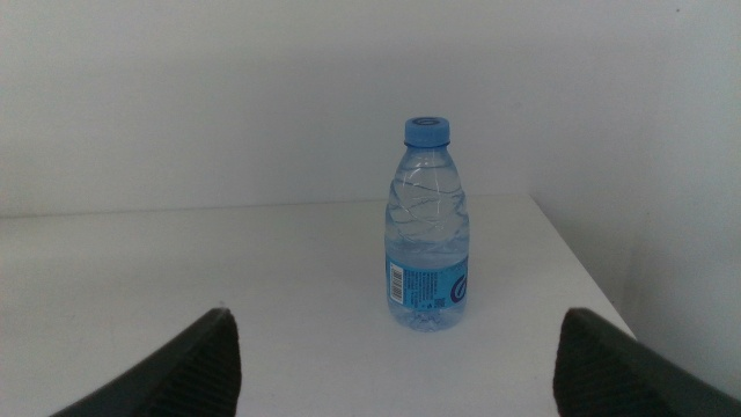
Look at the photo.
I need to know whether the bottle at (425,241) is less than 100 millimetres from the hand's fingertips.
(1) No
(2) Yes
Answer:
1
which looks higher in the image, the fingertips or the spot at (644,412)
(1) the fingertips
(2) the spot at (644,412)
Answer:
1
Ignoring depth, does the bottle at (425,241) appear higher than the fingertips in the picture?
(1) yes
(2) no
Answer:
1
